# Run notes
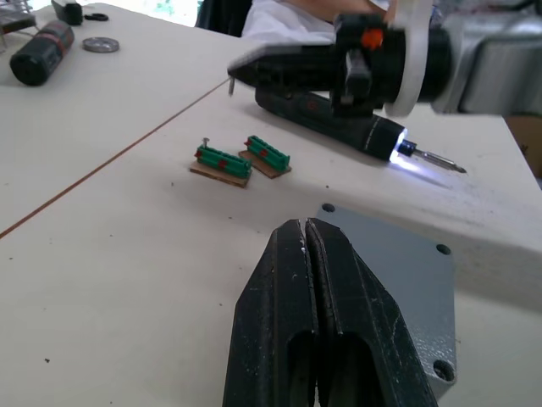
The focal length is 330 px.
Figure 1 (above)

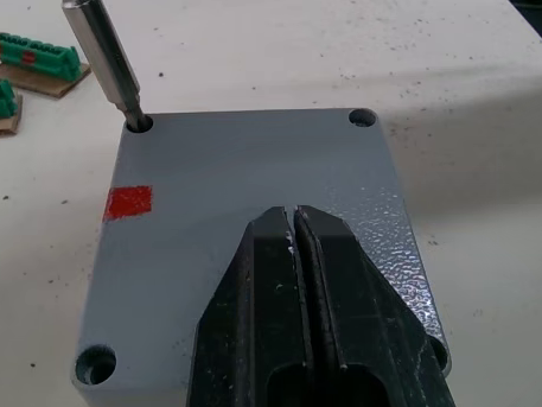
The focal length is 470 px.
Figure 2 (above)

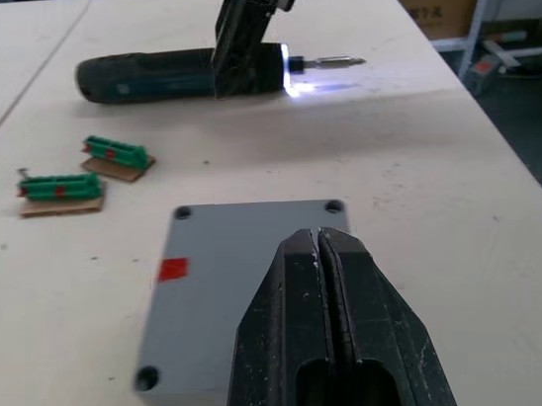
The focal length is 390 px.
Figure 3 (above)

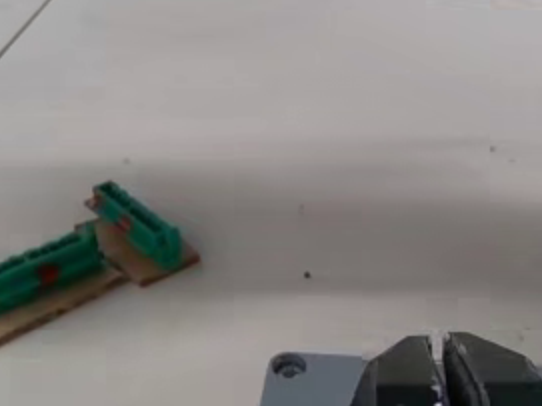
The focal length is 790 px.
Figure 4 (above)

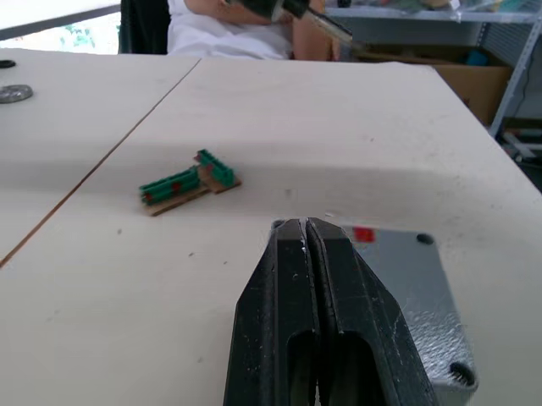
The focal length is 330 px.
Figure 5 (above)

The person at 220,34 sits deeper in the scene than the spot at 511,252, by 62.5 cm.
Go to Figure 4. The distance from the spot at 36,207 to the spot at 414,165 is 16.1 cm.
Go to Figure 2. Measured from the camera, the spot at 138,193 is 11.6 cm away.
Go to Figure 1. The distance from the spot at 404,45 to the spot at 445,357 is 17.2 cm.
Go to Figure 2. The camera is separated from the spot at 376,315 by 6.6 cm.
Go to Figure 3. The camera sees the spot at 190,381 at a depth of 11.8 cm.
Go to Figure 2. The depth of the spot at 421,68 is 24.4 cm.
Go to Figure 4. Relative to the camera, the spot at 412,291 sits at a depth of 28.1 cm.
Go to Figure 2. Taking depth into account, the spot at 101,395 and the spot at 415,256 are 6.9 cm apart.
